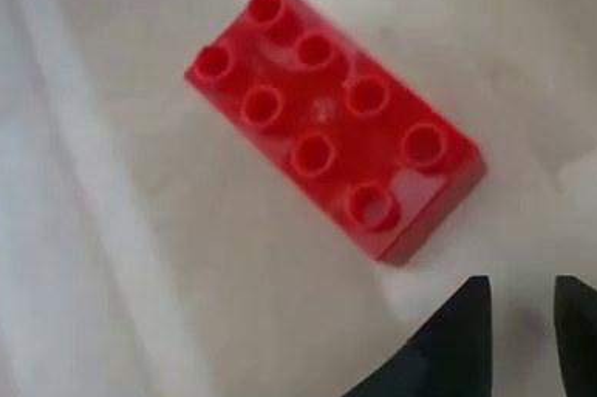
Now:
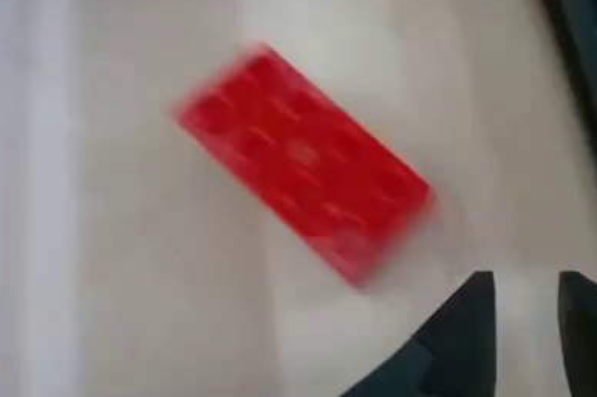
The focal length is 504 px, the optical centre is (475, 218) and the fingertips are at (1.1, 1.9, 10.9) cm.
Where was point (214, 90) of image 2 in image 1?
[217, 43]
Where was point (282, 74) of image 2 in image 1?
[293, 15]
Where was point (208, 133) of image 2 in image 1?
[218, 97]
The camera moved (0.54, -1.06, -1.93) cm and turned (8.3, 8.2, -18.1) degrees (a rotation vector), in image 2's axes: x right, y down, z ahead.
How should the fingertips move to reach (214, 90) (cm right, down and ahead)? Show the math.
In image 1: (217, 43)
Lens distortion: small
Without the rotation = (217, 43) rotated by (-8.3, -8.2, 18.1) degrees = (196, 27)
Disparity in y = 27 - 90 = -63 px
Pixels from centre = 27 - 218 = -191 px
Depth = (focal length * move down - pixels from centre * move ahead) / disparity = (504 * (-1.06) - (-191) * (-1.93)) / (-63) = (-534.24 - 368.63) / (-63) = -902.87 / (-63) = 14.3 cm
Right of the camera = (x - centre x) * depth / focal length = (214 - 475) * 14.3 / 504 = -7.4 cm
Down from the camera = (y - centre y) * depth / focal length = (90 - 218) * 14.3 / 504 = -3.6 cm
Offset = (right, down, depth) - fingertips = (-7.4, -3.6, 14.3) - (1.1, 1.9, 10.9) = (-8.5, -5.5, 3.4) cm
Would closing now pinch that exact spot? no
